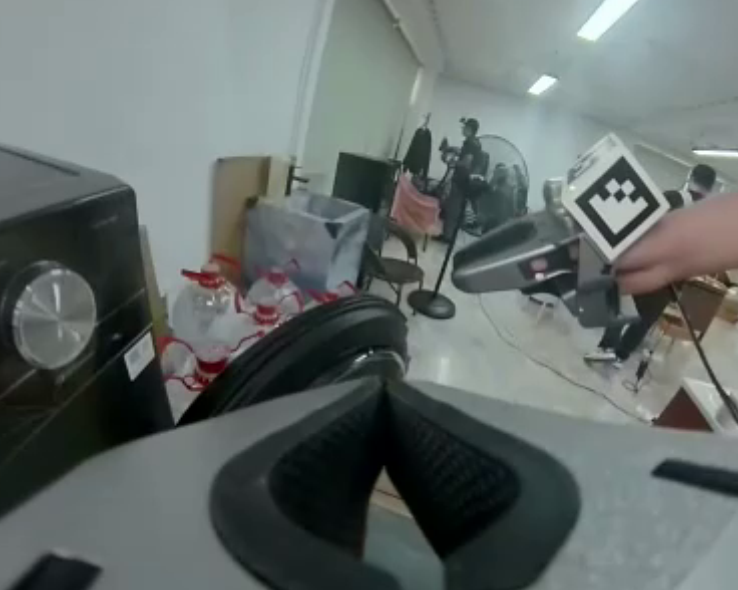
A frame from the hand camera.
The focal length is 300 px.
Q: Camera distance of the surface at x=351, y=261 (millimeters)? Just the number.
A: 1755
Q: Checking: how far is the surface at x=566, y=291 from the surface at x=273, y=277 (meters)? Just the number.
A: 1.160
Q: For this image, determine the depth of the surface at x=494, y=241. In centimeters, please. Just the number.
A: 29.0
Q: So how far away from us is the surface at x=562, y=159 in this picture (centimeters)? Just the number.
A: 414.6
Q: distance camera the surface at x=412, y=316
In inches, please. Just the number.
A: 95.4
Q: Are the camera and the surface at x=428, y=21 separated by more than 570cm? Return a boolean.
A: False
